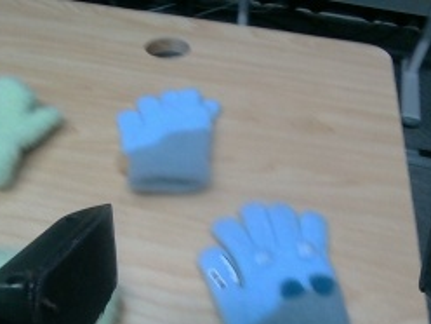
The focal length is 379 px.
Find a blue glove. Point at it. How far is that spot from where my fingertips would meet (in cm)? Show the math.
Where the fingertips would meet: at (260, 230), depth ≈ 11.2 cm
Blue glove: at (167, 142), depth ≈ 29.3 cm
Ahead = object depth − fingertip depth = 29.3 − 11.2 = 18.1 cm
Right of the fingertips ≈ -5.7 cm
Down from the fingertips ≈ -5.8 cm
Straight-line distance = √(ahead² + right² + down²) = √(18.1² + (-5.7)² + (-5.8)²) = 19.8 cm
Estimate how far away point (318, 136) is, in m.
0.329
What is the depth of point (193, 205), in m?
0.268
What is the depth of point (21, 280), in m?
0.061
